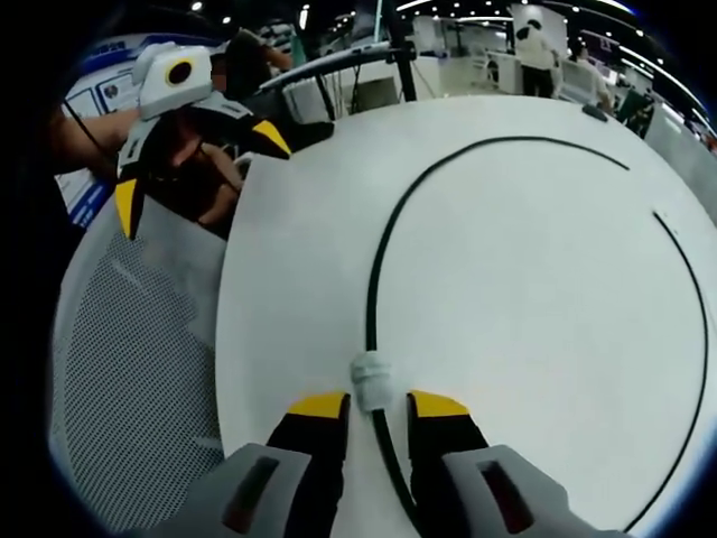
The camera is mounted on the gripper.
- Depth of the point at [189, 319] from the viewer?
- Roughly 7.3in.
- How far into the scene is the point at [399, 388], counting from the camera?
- It's roughly 5.1in from the lens.
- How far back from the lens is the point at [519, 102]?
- Estimated at 14.4in.
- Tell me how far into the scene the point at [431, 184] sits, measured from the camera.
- Maybe 8.8in.
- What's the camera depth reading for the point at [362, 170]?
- The depth is 10.4in.
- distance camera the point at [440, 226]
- 7.4in.
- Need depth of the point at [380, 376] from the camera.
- About 4.7in.
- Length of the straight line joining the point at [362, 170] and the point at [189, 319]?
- 10.0in
